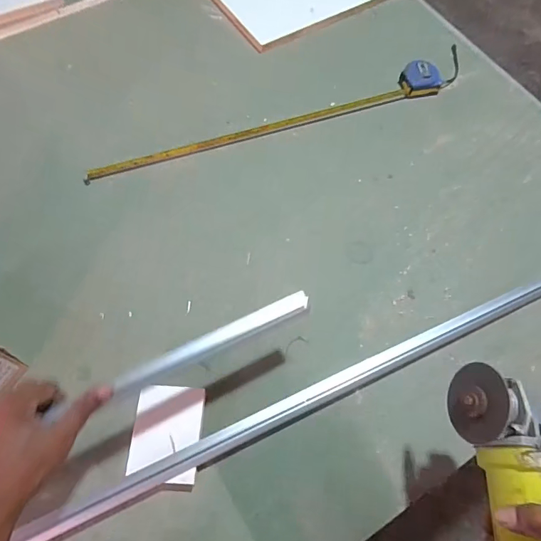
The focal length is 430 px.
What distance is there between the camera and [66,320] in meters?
0.599

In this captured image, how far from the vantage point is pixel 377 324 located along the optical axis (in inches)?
23.87

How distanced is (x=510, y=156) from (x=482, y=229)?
0.566 feet

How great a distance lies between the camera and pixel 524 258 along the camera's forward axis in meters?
0.669

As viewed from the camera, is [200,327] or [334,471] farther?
[200,327]

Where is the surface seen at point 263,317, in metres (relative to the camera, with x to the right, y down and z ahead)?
(-0.008, 0.055, 0.502)

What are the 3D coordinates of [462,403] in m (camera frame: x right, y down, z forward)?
(0.191, 0.133, 0.426)

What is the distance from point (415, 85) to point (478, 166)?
0.643 feet

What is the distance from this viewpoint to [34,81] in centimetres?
78.1

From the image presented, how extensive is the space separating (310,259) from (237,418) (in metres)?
0.255

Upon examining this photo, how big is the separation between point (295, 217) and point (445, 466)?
15.83 inches

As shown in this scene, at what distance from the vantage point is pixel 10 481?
1.174 feet

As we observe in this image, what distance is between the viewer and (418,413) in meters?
0.559

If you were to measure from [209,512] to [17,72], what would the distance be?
31.60 inches

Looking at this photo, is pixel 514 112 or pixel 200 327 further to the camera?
pixel 514 112

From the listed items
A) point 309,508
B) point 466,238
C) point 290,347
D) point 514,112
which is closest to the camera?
point 309,508

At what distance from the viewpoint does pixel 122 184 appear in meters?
0.692

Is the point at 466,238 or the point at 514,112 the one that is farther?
the point at 514,112

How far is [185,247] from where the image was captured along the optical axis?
65.4cm

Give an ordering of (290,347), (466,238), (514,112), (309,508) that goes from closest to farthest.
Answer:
(309,508)
(290,347)
(466,238)
(514,112)

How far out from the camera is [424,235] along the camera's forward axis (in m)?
0.684

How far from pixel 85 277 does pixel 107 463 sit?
255mm

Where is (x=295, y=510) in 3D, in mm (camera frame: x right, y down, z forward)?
(30, 286, 511)
